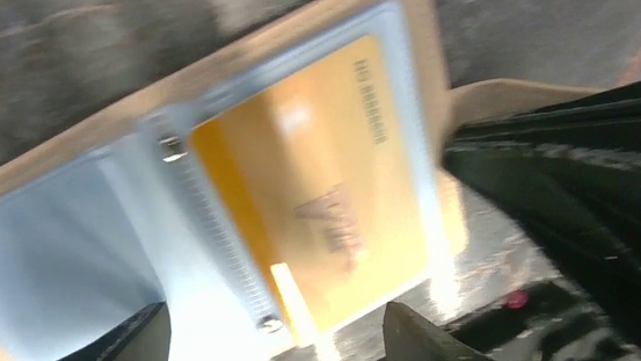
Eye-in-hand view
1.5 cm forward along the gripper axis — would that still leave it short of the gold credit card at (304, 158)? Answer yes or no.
Yes.
